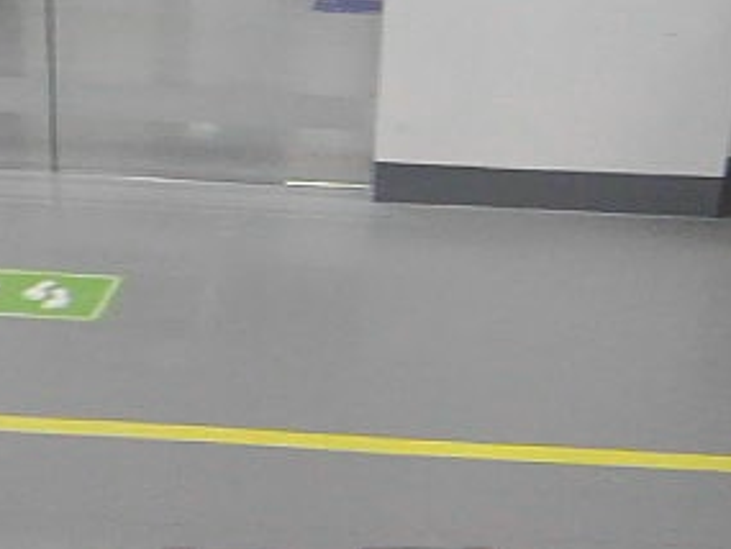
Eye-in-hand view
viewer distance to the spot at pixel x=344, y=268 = 116 inches
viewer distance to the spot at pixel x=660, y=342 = 103 inches
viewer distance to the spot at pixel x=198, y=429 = 82 inches
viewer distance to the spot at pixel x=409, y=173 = 138 inches
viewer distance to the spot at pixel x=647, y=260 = 123 inches
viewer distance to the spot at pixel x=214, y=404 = 87 inches
